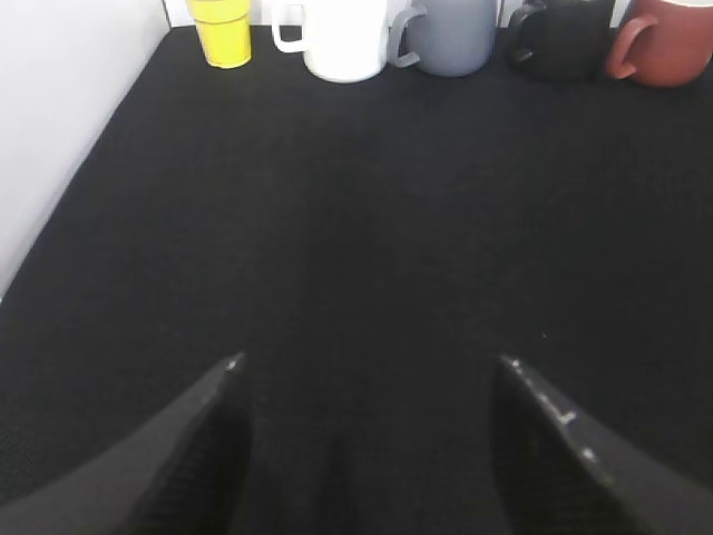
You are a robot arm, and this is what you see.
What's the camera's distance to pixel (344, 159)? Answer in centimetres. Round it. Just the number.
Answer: 44
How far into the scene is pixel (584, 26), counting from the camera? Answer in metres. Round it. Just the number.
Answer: 0.49
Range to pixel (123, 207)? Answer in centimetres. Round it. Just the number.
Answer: 41
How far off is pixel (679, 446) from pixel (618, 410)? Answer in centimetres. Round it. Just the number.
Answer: 3
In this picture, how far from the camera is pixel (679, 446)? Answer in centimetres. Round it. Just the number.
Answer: 27
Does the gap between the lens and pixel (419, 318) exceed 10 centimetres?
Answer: yep
